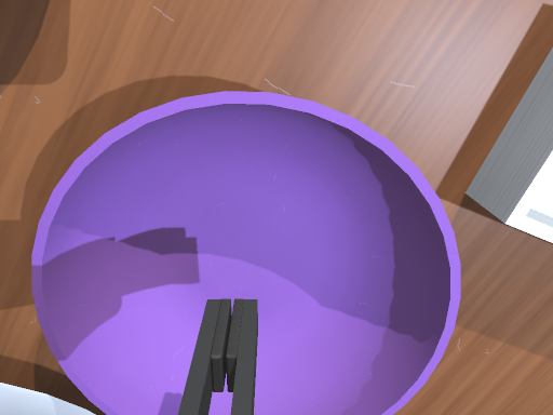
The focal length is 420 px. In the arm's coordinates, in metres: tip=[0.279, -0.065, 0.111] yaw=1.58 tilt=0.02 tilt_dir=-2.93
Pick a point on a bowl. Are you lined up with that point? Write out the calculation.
Bowl: at (246, 232)
Spot straight below the gripper: (246, 233)
Error right in the image ≈ 0.000 m
Error up in the image ≈ 0.000 m
Image right, in the arm's axes = (cos(yaw), sin(yaw)) = (cos(1.58), sin(1.58)) = (-0.009, 1.000)
Image up, in the arm's axes = (-sin(yaw), cos(yaw)) = (-1.000, -0.009)
Move = error right × image right + error up × image up = 0.000 × (-0.009, 1.000) + 0.000 × (-1.000, -0.009) = (0.000, 0.000) m
Target = tip + move = (0.279, -0.065) + (0.000, 0.000) = (0.279, -0.065) m
Length of the move = √(0.000² + 0.000²) = 0.000 m
Lined up (within 0.02 m)? 0.000 < 0.02, so yes
